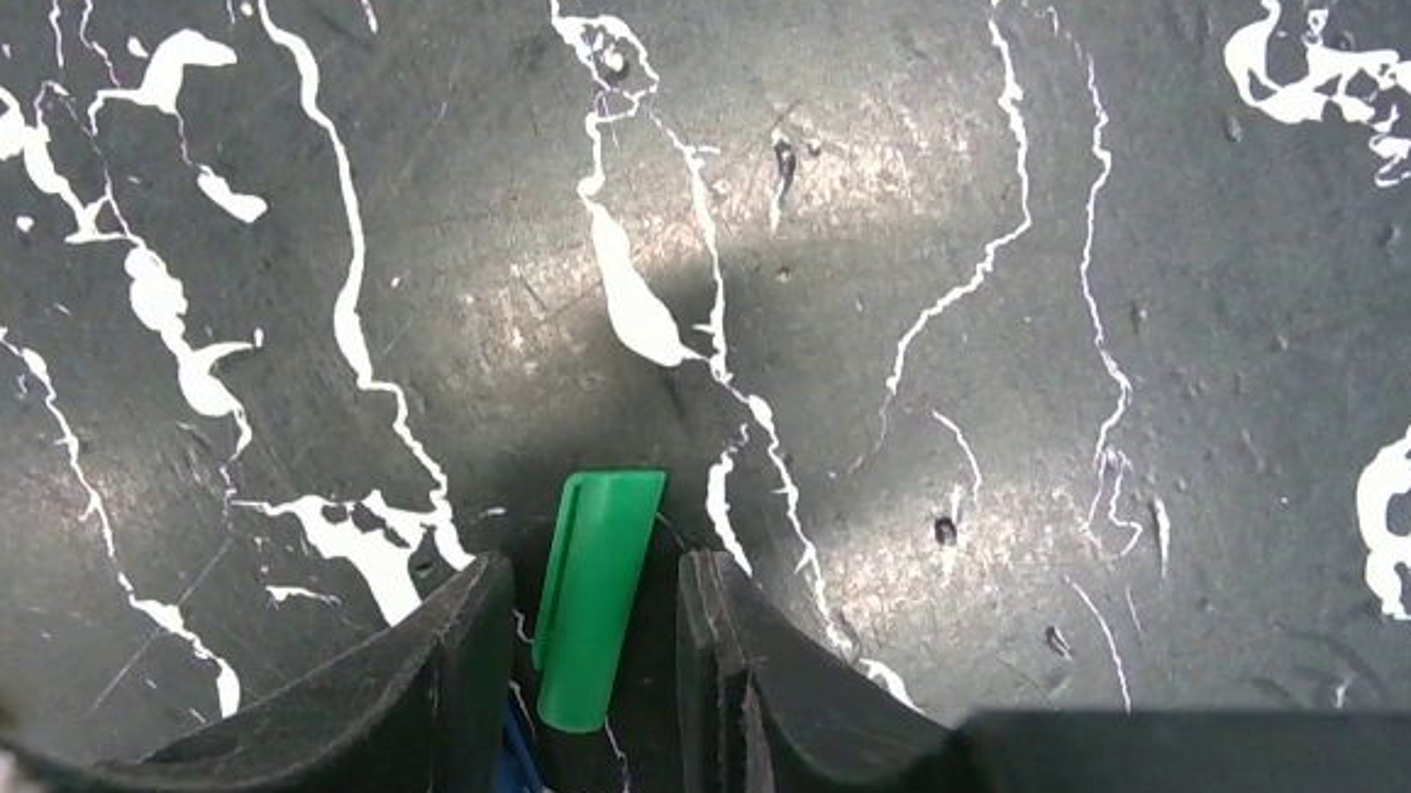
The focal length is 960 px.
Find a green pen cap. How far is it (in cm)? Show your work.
Position in the image: (609, 503)
Opposite edges: (554, 726), (618, 471)
Span in the image = √((618 − 554)² + (726 − 471)²) = 263 px
Real span ≈ 4.1 cm
Depth = focal length × real span / span in the image = 960 × 4.1 / 263 = 15.0 cm
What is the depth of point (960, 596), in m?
0.152
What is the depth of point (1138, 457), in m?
0.148
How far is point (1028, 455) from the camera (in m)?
0.149
